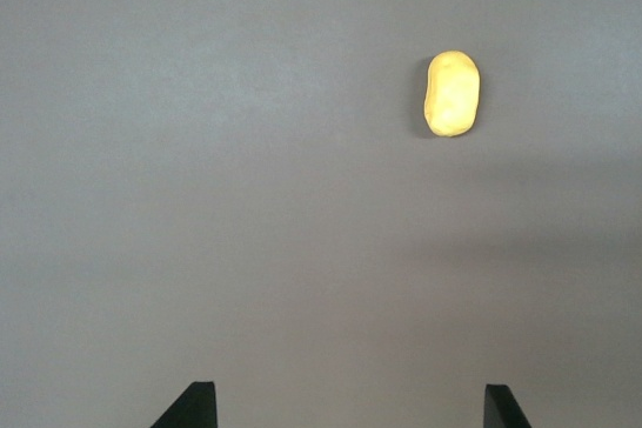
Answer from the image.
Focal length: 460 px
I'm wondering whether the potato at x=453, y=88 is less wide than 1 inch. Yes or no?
No.

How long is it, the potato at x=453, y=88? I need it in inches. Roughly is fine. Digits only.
4

